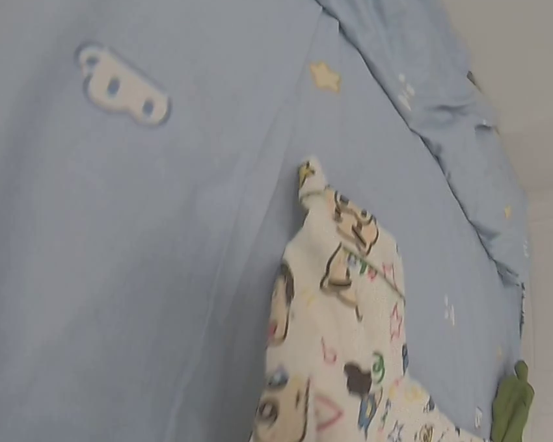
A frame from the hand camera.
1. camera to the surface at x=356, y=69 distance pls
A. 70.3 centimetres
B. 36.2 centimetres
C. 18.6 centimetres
B
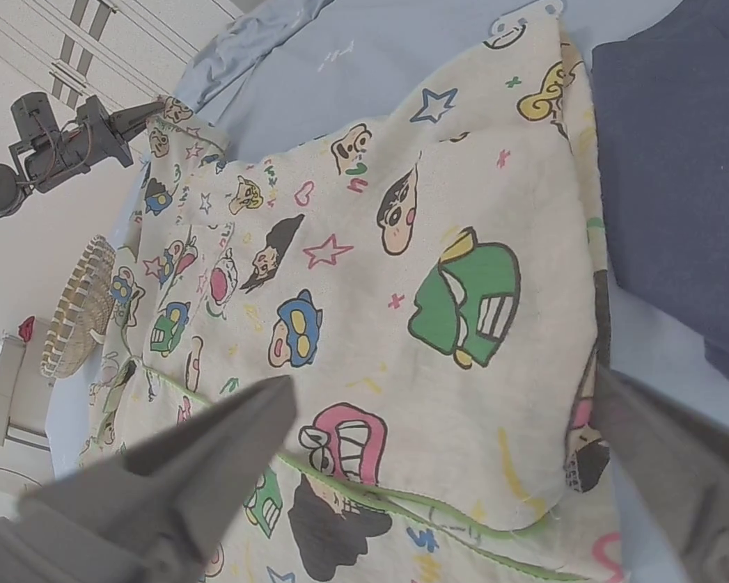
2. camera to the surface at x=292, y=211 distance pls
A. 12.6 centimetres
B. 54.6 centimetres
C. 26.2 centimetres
C
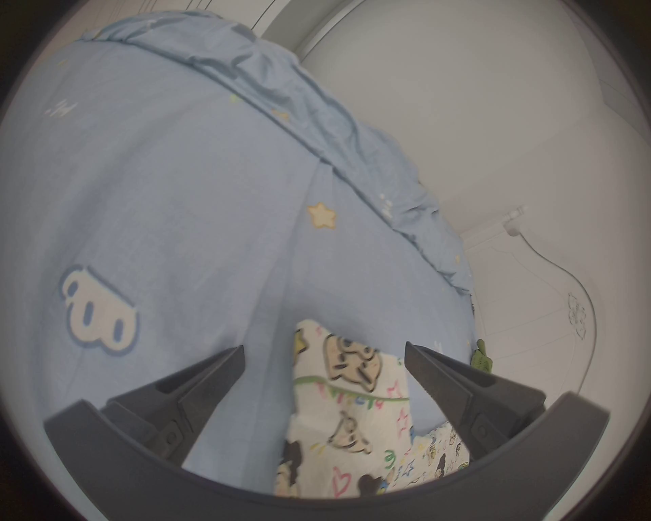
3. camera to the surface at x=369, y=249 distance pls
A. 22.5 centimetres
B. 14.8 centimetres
A
